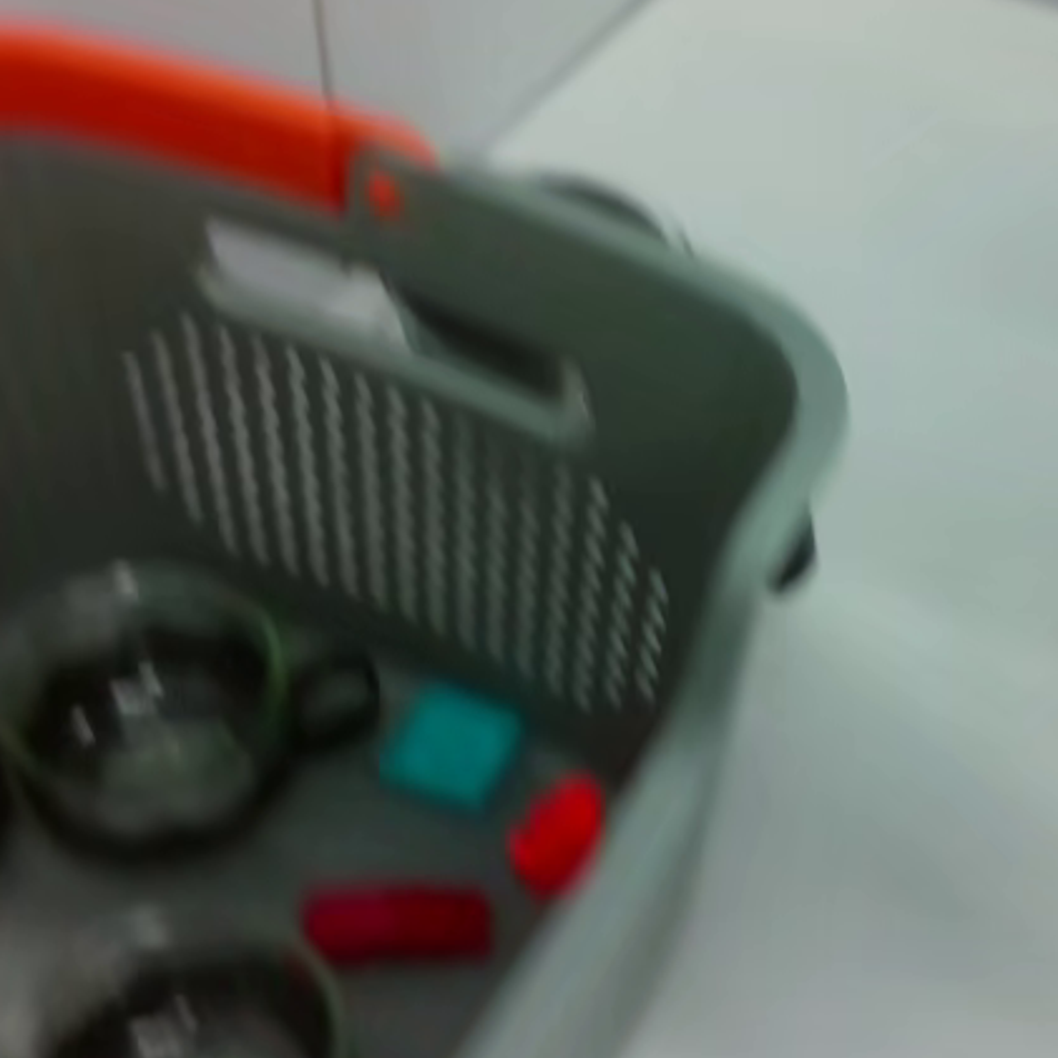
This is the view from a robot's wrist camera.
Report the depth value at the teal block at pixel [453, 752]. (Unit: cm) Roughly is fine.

The teal block at pixel [453, 752] sits about 44 cm away.

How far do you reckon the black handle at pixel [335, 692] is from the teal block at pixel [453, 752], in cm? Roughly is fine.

Best guess: 4 cm.

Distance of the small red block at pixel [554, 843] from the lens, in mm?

415 mm.

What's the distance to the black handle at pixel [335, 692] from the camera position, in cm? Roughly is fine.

It's about 45 cm away.

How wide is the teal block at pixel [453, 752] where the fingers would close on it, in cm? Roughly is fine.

roughly 3 cm

